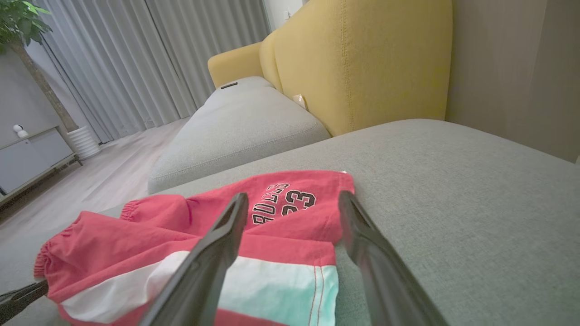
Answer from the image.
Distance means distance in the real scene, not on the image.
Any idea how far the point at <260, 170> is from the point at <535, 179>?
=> 34.2 cm.
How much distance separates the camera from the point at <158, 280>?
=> 15.6 cm.
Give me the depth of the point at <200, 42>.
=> 314.4 cm.
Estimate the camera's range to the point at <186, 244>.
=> 18.0 cm.
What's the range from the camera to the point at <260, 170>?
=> 37.7 cm.
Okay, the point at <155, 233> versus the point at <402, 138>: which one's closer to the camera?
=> The point at <155, 233>.
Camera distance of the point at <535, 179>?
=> 21.8 cm.
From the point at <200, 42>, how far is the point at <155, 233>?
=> 376.9 cm.
